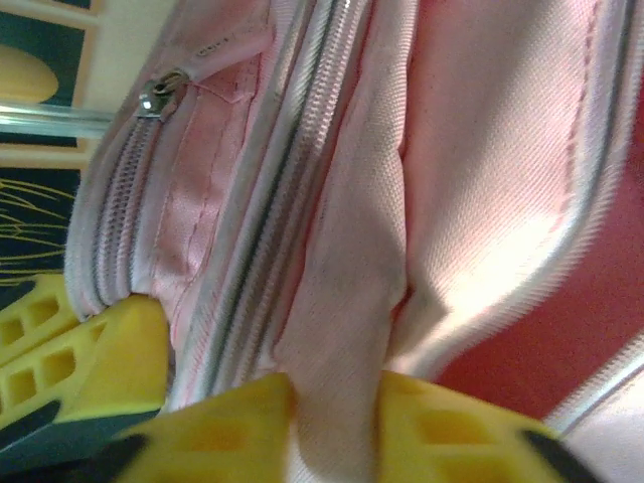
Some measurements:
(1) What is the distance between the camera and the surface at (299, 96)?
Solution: The distance from the camera to the surface at (299, 96) comes out to 3.3 in.
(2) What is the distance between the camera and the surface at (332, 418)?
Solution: The distance from the camera to the surface at (332, 418) comes out to 3.1 in.
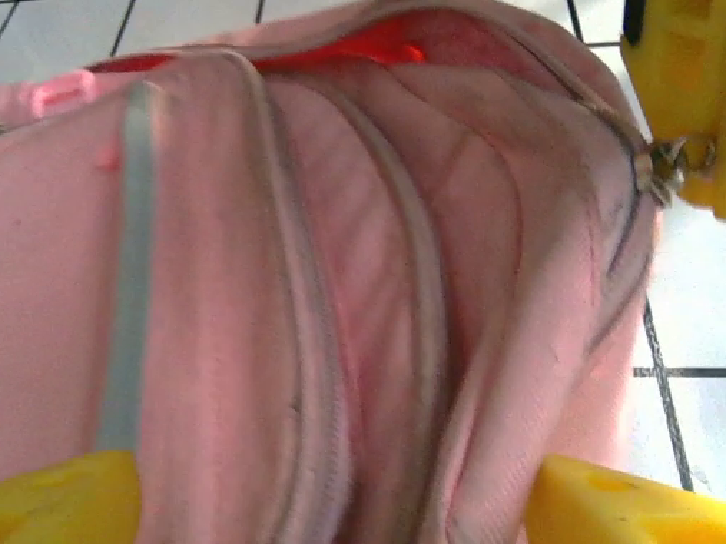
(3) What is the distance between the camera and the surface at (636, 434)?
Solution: The distance from the camera to the surface at (636, 434) comes out to 8.9 in.
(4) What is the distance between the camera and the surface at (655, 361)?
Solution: The distance from the camera to the surface at (655, 361) comes out to 9.5 in.
